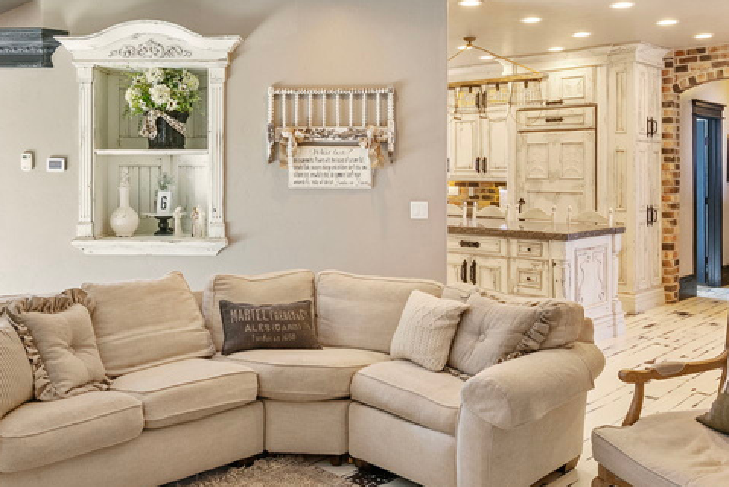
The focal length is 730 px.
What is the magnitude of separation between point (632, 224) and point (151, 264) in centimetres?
449

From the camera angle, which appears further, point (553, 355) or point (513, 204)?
point (513, 204)

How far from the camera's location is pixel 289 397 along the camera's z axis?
3.53 metres

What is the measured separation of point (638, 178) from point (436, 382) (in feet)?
14.6

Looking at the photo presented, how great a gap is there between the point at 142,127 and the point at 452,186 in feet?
14.3

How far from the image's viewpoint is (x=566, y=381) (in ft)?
10.7

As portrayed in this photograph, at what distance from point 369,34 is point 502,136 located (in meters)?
3.45

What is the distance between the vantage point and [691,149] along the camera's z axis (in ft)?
26.0

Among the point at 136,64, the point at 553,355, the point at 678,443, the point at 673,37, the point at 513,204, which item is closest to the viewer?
the point at 678,443

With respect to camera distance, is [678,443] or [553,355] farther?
[553,355]

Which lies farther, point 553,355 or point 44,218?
point 44,218

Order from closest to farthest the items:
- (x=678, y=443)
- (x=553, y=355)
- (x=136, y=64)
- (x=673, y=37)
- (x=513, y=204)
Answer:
(x=678, y=443) < (x=553, y=355) < (x=136, y=64) < (x=673, y=37) < (x=513, y=204)

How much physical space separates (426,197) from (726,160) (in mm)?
5548

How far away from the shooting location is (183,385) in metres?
3.24

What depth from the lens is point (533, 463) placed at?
3271 mm

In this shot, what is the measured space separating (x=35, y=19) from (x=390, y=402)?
351 centimetres

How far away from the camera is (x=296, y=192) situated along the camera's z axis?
489cm

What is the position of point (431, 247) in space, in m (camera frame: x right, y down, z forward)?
(0.43, 0.00, 4.99)

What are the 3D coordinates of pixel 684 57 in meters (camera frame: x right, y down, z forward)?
(3.08, -1.84, 7.22)

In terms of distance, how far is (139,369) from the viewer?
11.3 feet

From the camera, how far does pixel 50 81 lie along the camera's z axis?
475cm

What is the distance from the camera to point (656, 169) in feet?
24.0

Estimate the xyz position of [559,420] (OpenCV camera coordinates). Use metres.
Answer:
(0.83, 0.74, 3.41)
